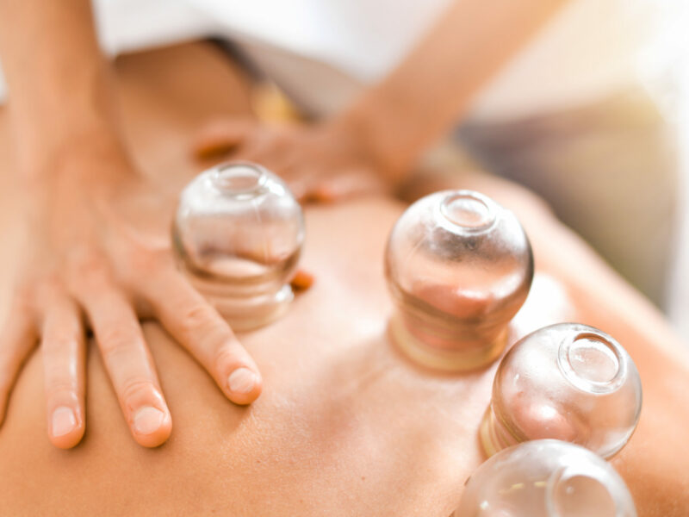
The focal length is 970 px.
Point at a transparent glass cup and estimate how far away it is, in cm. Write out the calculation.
Location: (456, 278)
Edge pixels: (445, 370), (468, 190)
Span in pixels = sqrt((468 - 445)**2 + (370 - 190)**2) = 181 px
Real span ~ 7.0 cm
Distance = focal length * real span / span in pixels = 970 * 7.0 / 181 = 37.5 cm
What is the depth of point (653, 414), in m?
0.397
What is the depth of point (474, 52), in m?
0.550
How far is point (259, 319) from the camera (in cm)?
41.2
